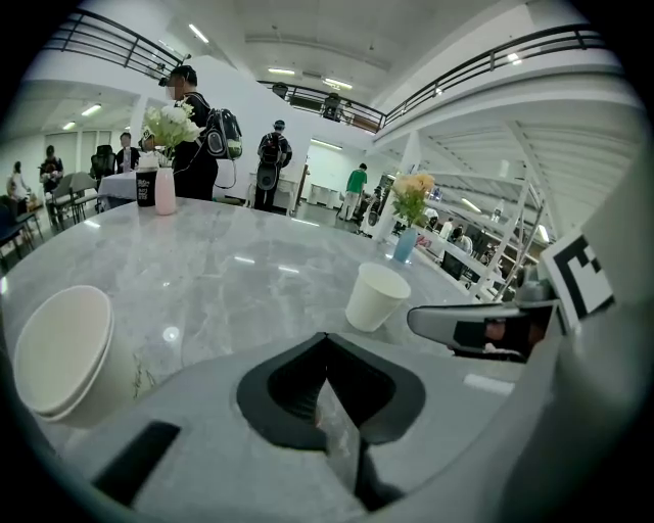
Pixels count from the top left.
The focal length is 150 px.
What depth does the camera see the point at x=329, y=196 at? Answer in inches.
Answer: 209.3 inches
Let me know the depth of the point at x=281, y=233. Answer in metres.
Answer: 0.408 metres
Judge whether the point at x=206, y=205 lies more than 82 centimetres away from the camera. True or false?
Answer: false
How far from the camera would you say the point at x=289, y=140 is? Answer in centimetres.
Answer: 280.1 centimetres
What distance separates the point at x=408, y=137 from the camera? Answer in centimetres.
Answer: 253.2 centimetres
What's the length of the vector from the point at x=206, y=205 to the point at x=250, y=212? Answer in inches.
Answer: 6.4 inches
